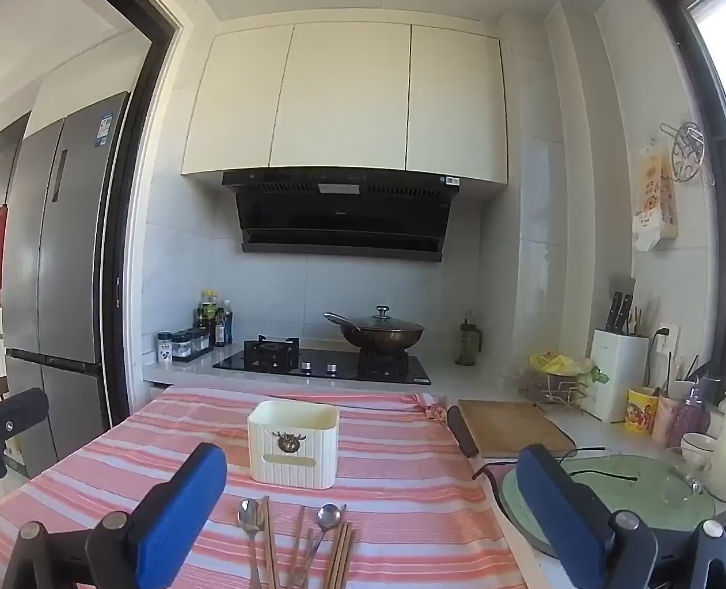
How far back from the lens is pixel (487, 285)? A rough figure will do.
Approximately 138 cm
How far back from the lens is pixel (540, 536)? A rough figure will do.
Approximately 33 cm
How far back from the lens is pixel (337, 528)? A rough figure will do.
Approximately 45 cm
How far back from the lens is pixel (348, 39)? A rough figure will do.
Approximately 119 cm
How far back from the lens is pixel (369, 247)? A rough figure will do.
Approximately 150 cm
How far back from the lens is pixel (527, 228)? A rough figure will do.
Approximately 108 cm
